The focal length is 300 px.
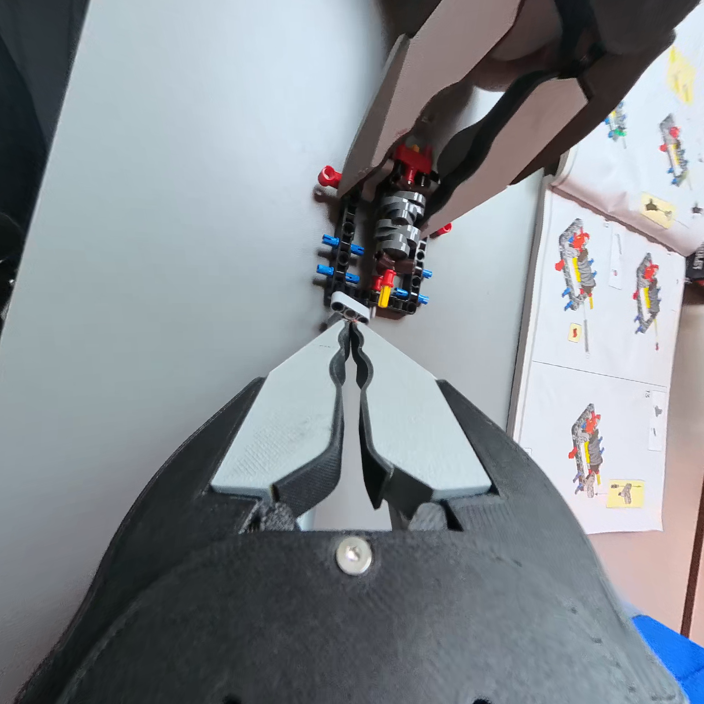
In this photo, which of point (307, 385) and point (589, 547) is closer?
point (589, 547)

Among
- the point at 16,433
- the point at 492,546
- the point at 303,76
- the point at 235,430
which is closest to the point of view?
the point at 492,546

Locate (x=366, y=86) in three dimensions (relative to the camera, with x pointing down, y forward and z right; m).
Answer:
(-0.154, 0.172, 0.008)

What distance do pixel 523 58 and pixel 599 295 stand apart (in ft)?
0.599

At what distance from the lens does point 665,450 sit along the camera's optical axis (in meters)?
0.289

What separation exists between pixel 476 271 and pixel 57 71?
1.022ft

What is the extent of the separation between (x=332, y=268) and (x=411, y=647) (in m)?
0.148

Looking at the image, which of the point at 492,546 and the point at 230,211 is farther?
the point at 230,211

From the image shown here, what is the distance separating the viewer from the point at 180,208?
141mm

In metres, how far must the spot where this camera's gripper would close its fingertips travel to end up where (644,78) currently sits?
0.345

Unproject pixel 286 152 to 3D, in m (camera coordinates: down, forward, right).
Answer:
(-0.106, 0.157, -0.035)

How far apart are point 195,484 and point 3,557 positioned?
0.136 meters

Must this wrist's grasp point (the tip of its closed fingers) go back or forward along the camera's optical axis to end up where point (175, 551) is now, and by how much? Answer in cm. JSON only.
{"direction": "back", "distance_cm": 9.9}

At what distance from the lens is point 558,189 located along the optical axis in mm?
223

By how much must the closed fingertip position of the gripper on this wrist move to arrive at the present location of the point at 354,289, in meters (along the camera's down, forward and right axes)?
(-0.020, 0.009, 0.002)

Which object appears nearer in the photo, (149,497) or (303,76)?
(149,497)

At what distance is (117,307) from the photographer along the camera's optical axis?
13.4cm

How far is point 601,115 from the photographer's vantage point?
0.133 m

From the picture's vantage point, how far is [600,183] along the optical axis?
0.220 meters

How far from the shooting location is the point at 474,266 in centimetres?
20.3

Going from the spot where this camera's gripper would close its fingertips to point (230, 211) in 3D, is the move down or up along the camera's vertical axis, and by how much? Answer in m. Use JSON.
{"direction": "up", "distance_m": 0.057}

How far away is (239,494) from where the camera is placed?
2.49 inches

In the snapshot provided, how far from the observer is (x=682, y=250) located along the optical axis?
275 mm

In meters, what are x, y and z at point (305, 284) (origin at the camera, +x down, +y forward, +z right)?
(-0.037, 0.163, -0.025)

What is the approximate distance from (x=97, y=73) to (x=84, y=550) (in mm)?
210

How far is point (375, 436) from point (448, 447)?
18 mm

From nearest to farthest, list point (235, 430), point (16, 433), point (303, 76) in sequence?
1. point (235, 430)
2. point (16, 433)
3. point (303, 76)
